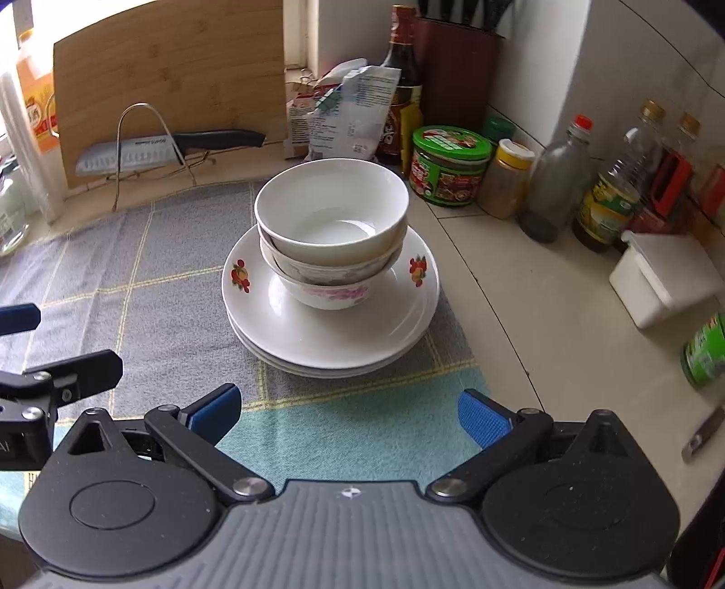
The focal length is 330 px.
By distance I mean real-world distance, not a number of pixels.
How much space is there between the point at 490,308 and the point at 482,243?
0.101 meters

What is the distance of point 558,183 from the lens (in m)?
0.321

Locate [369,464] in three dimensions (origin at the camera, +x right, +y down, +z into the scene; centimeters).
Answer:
(1.2, 10.7, 21.6)

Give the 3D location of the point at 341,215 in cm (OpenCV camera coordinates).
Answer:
(-0.9, -7.7, 26.7)

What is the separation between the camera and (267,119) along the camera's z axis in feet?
1.282

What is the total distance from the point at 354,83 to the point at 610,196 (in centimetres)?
36.5

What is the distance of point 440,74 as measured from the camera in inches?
14.59

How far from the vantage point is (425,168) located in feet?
1.258

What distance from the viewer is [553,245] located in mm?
382

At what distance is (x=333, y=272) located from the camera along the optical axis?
21.5 centimetres

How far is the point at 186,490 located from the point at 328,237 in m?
0.235

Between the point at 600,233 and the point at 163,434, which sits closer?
the point at 163,434

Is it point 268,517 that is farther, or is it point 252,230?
point 252,230

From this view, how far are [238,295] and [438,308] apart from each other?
175 mm

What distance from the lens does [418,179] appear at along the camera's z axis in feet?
1.328

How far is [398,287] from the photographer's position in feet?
0.943

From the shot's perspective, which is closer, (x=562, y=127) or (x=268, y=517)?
(x=268, y=517)

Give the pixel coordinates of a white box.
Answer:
[665, 276]

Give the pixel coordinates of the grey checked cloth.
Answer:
(136, 272)
